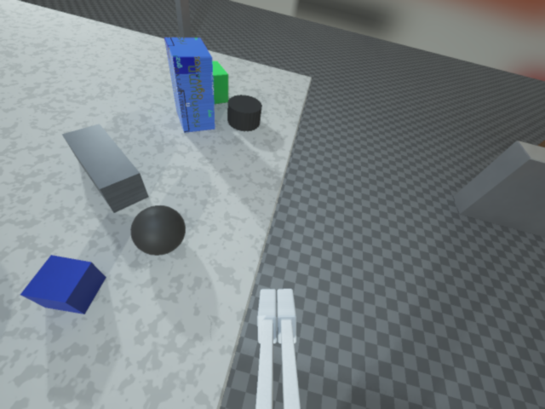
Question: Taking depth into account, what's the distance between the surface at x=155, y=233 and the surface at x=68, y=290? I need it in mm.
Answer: 63

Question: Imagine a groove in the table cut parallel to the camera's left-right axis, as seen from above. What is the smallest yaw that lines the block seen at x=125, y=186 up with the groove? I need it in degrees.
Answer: 46

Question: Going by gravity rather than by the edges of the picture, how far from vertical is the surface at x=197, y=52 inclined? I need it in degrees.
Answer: 89

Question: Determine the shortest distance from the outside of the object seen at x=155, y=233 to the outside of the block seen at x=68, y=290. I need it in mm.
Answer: 29

